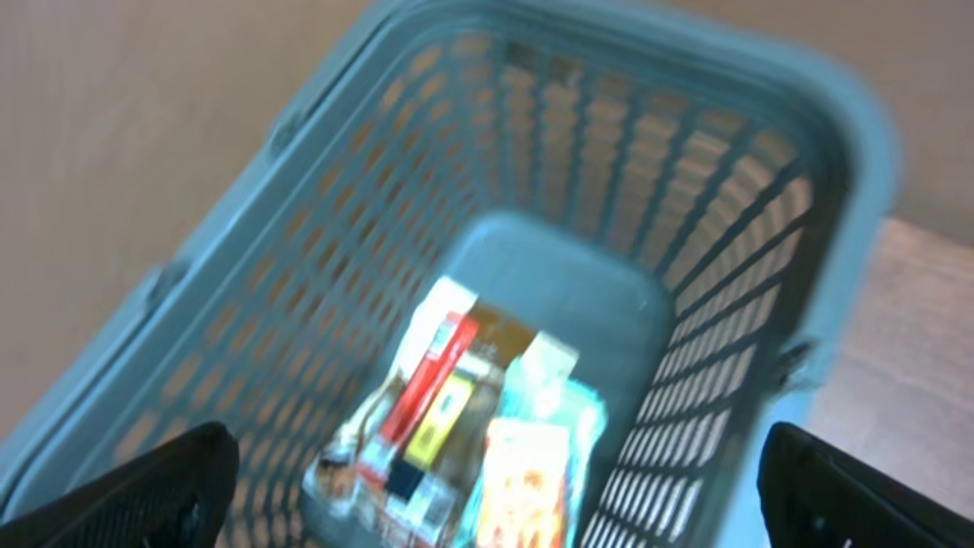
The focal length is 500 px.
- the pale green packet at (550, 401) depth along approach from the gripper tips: 20.0 centimetres.
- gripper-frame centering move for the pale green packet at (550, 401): Right 4.3 centimetres and down 15.7 centimetres.
